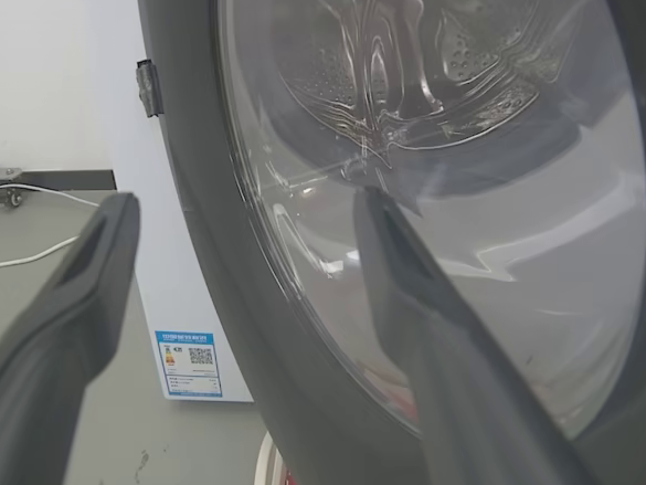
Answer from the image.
est. distance the point at 0,286 to the point at 31,19 (inches) = 20.2
depth of the point at 0,286 (inches) = 36.4
the point at 31,19/the point at 199,361 farther from lens = point at 31,19
the point at 50,219 distance to camera (inches) = 43.3
closest to lens, the point at 92,462 or the point at 31,136 = point at 92,462
depth reading for the point at 211,470 (inches) = 25.6
